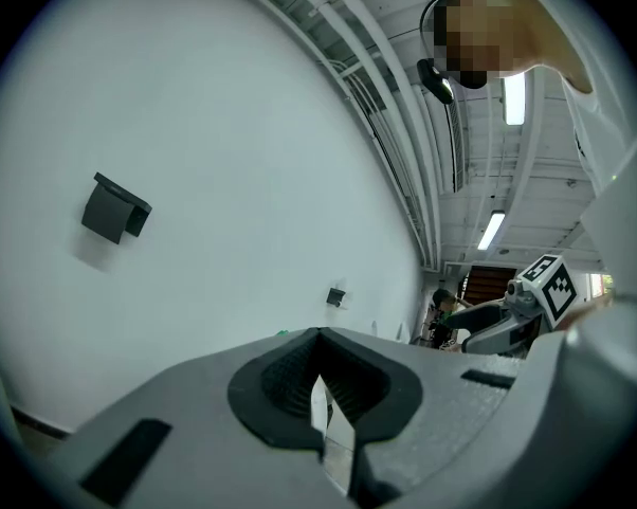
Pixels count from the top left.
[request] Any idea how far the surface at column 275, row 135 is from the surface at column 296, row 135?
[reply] 5.7 inches
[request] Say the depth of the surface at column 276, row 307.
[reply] 28.6 inches
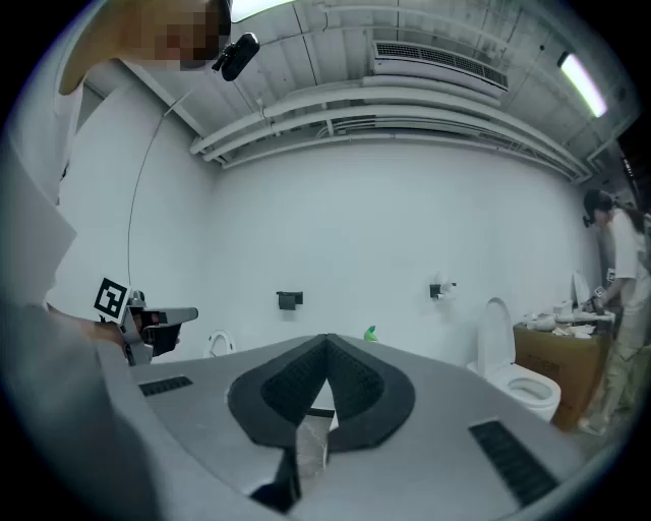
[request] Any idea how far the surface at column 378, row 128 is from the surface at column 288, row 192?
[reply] 44.2 inches
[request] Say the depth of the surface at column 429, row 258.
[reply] 40.8 inches
